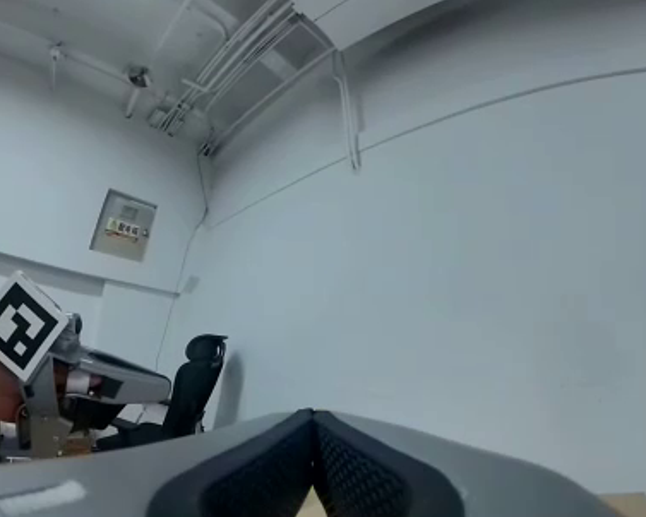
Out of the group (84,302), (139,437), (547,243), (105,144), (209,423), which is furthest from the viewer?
(105,144)

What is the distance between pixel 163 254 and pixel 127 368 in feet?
7.33

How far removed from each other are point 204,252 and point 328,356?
1590 mm

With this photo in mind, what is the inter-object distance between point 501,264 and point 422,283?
0.27 metres

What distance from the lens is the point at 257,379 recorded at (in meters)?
1.27

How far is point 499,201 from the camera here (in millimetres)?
793

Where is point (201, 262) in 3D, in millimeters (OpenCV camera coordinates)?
(-1052, 22, 2123)

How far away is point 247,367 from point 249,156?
5.445 ft

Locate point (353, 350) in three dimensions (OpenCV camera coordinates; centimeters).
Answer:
(12.4, 35.9, 97.7)

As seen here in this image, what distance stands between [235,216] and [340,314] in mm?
1266

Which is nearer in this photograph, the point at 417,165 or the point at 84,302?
the point at 417,165

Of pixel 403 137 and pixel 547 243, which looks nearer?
pixel 547 243

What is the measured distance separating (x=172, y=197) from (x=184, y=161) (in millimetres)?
412

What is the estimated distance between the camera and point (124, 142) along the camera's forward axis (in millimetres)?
1907

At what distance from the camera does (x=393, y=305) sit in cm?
93.2

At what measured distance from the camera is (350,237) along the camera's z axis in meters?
1.16

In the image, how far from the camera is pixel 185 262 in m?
2.19

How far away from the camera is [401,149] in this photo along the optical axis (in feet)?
3.69

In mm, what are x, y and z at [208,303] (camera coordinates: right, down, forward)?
(-874, 334, 1847)

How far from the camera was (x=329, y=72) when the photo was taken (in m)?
1.68

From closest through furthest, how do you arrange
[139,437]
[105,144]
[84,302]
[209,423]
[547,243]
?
1. [547,243]
2. [139,437]
3. [209,423]
4. [84,302]
5. [105,144]

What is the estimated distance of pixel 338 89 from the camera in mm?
1576

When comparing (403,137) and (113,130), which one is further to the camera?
(113,130)
